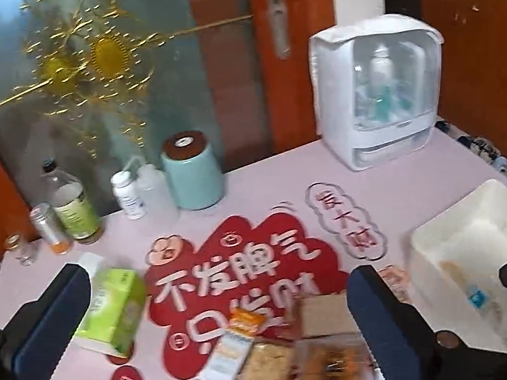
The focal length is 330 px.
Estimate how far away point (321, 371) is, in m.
0.34
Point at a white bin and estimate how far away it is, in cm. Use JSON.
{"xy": [465, 211], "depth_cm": 45.3}
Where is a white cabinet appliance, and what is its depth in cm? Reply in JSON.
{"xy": [373, 92], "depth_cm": 59.8}
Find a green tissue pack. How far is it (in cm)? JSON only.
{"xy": [111, 313], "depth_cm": 44.4}
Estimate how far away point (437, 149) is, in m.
0.67
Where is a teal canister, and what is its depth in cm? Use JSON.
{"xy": [190, 173], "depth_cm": 63.2}
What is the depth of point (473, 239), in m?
0.46
